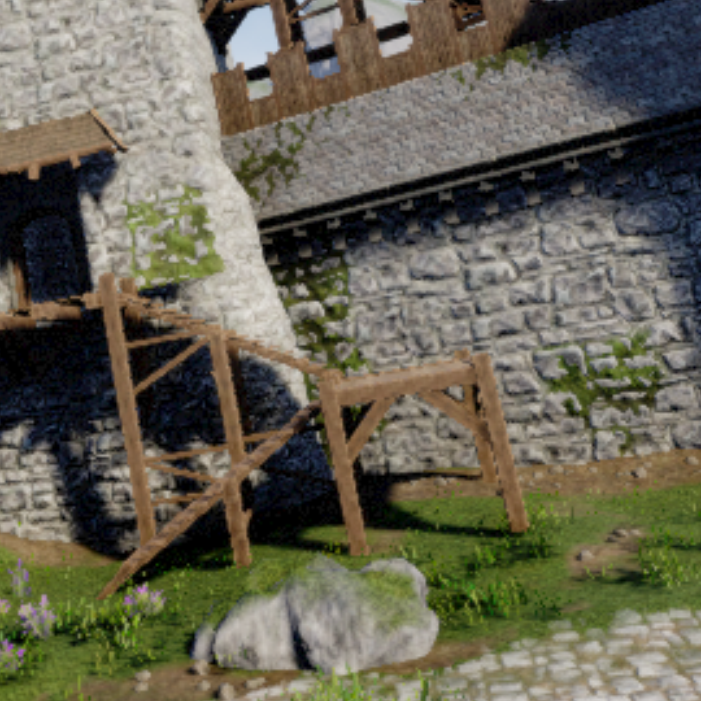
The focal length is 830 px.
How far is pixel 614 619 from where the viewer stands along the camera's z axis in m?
12.3

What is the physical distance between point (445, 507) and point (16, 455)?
35.3 feet

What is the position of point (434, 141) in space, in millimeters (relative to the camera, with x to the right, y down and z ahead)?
(2032, -5384, 21083)

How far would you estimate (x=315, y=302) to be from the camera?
75.0 ft

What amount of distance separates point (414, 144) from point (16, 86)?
10678 mm

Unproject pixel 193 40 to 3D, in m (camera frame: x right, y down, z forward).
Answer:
(-4.30, -8.51, 21.37)

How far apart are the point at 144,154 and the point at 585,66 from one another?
10.9 metres

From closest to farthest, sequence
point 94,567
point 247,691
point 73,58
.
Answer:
point 247,691 < point 94,567 < point 73,58

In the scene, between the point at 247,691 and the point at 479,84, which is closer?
the point at 247,691

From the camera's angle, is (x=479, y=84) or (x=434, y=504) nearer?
(x=434, y=504)

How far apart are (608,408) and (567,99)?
7.32 metres

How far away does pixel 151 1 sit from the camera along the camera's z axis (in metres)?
20.3

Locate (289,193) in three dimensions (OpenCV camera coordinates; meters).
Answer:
(-1.74, -4.35, 22.28)

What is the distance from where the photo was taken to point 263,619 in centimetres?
1285

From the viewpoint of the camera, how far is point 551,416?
21413 millimetres

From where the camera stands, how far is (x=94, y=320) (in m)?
20.8

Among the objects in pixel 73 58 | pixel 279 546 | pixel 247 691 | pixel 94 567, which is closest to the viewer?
pixel 247 691

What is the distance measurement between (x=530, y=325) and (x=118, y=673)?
12737 millimetres

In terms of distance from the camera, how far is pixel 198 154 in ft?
67.2

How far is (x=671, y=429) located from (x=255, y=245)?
10516mm

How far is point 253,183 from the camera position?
74.0 ft

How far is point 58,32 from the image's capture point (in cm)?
2044

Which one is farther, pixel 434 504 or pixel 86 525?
pixel 86 525
